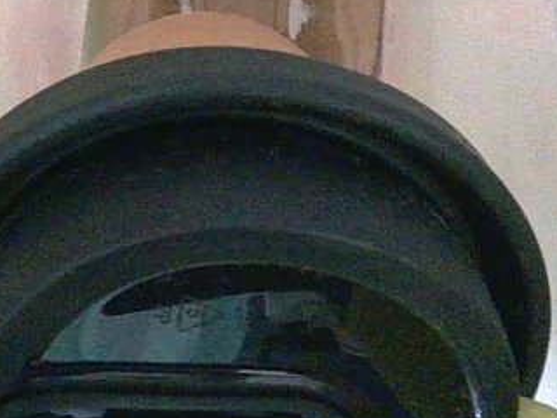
[request] Please tell me the depth of the takeout coffee @ <218, 295> as seen from the camera. Measure in centimeters. A rough figure will do. Answer in JSON.
[reply] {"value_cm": 7}
[request] how far between the takeout coffee @ <218, 295> and point <335, 399>
Measure in centimeters. A rough figure will do. Answer in JSON.
[reply] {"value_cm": 2}
[request] What distance is point <228, 342> from the camera at? Measure in centimeters. A rough figure will do. Answer in JSON.
[reply] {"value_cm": 7}
[request] Tell me the distance between point <32, 169> and point <474, 319>. Measure in centimeters. A rough figure will do. Answer in JSON.
[reply] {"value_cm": 5}
[request] What's the distance from my viewpoint to point <23, 295>? Measure in centimeters. A rough figure will do. Answer in JSON.
[reply] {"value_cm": 6}
[request] What is the distance between the camera and point <335, 399>? Measure in centimeters. A rough figure will do. Answer in JSON.
[reply] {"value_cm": 8}
